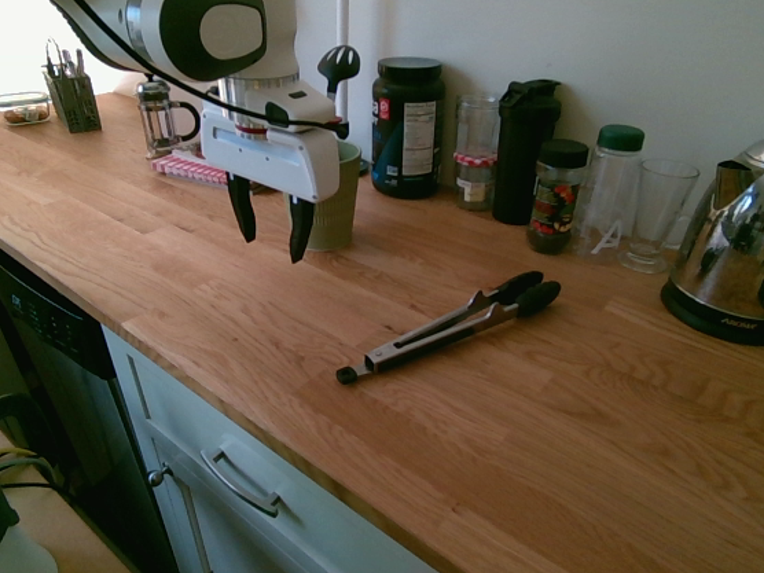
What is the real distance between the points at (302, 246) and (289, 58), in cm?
21.6
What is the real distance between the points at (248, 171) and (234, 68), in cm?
15.8
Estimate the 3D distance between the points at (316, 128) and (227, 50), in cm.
12.4
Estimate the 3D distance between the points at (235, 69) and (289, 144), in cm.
10.3
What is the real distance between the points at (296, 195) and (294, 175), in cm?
3.0
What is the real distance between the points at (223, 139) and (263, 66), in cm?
12.8
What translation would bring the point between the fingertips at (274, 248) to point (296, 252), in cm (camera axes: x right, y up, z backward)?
3.4, -0.8, 4.0
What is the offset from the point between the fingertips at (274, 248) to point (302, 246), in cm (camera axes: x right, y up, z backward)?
4.2, 0.0, 3.3
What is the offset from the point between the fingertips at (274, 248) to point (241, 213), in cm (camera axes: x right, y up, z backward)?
-4.1, 4.4, 0.7
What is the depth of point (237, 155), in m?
0.64
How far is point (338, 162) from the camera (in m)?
0.59
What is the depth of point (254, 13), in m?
0.49
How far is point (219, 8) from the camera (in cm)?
46.2
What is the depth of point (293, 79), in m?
0.58
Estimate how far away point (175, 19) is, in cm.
44.8
